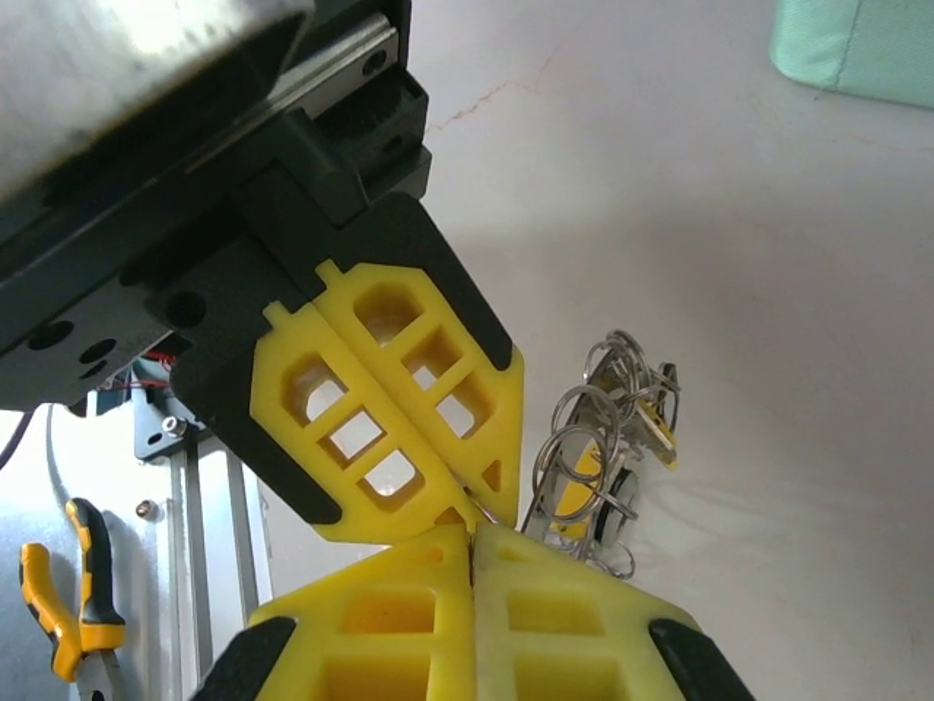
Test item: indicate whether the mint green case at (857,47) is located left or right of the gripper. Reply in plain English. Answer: Right, as far as I can tell.
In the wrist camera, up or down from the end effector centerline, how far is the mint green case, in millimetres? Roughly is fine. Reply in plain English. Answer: Looks like 80 millimetres up.
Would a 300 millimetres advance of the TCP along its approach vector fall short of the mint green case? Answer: No.
